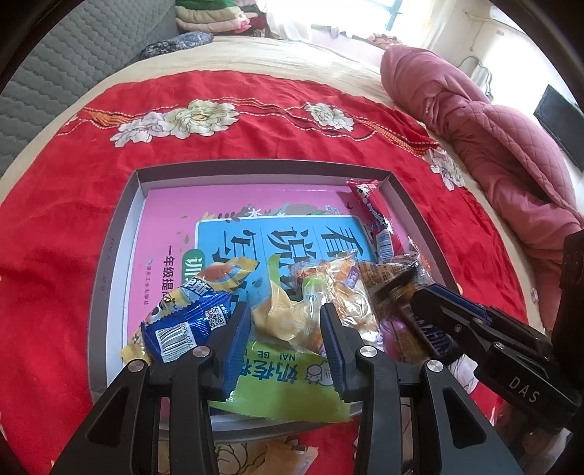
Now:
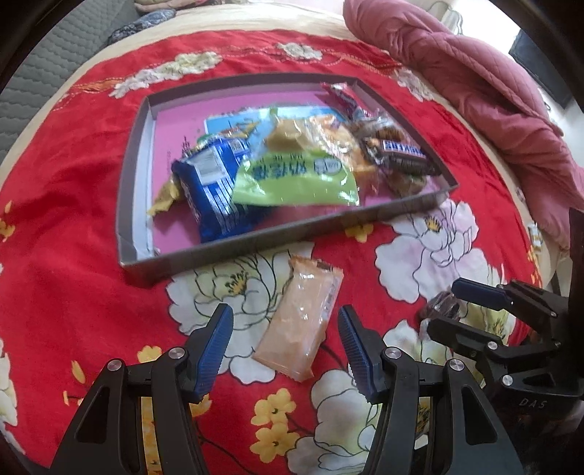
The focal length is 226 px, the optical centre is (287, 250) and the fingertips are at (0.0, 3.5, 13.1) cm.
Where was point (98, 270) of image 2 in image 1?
[72, 390]
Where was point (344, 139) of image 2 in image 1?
[357, 303]
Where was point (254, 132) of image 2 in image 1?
[245, 286]
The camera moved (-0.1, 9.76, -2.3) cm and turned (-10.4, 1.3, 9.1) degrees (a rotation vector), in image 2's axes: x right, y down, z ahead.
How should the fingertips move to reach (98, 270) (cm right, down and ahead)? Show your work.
Same point in image 1: (72, 390)
Lens distortion: too large to triangulate
Depth ≈ 12.8 cm
Right of the camera ≈ -14.6 cm
Down from the camera ≈ 1.6 cm
From the fingertips = (right, down, depth) − fingertips = (-14.6, 1.6, 12.8) − (0.0, 3.5, 13.1) = (-14.6, -1.9, -0.3) cm
Between the fingers? no
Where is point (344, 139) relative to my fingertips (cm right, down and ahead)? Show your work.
Same point in image 1: (357, 303)
Lens distortion: too large to triangulate
Depth ≈ 17.2 cm
Right of the camera ≈ 4.9 cm
Down from the camera ≈ -9.5 cm
From the fingertips = (right, down, depth) − fingertips = (4.9, -9.5, 17.2) − (0.0, 3.5, 13.1) = (4.9, -13.0, 4.1) cm
Between the fingers? no
